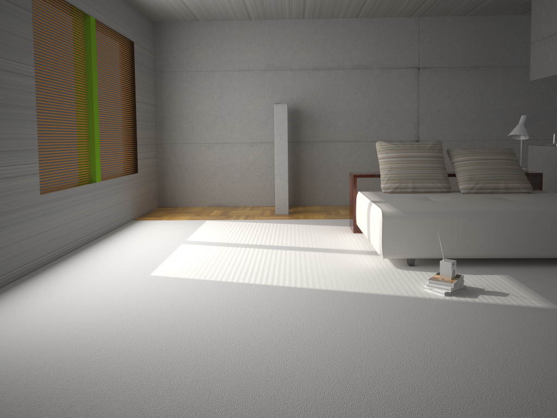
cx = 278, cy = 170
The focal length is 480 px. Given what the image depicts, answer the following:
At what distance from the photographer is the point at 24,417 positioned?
2031 mm

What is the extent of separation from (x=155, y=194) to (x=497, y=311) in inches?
240

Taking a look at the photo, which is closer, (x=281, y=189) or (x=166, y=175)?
(x=281, y=189)

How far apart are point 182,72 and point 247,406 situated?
6.81 m

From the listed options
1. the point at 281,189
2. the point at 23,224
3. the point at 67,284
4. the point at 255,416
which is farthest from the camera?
the point at 281,189

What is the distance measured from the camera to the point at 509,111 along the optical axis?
8.04m

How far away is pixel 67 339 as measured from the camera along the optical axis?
282 cm

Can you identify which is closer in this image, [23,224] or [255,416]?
[255,416]

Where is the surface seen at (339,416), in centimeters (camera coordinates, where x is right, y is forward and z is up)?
(26, 202, -103)

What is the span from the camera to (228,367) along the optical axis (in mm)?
2458

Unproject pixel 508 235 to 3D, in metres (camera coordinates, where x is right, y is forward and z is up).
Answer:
(2.01, 4.20, -0.57)

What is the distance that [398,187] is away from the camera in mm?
5453

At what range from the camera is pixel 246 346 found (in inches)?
106

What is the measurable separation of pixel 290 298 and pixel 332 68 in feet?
17.6

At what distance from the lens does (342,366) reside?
2.45 meters

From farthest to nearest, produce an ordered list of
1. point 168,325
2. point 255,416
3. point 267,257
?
point 267,257, point 168,325, point 255,416

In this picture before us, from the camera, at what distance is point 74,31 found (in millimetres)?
5314

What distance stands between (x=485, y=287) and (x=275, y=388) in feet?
7.17

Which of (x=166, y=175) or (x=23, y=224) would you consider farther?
(x=166, y=175)

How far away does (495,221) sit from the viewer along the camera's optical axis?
13.8 ft

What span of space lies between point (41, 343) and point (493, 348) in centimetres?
255

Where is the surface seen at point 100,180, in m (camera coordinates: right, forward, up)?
(-2.15, 5.82, -0.12)

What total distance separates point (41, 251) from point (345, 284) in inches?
110
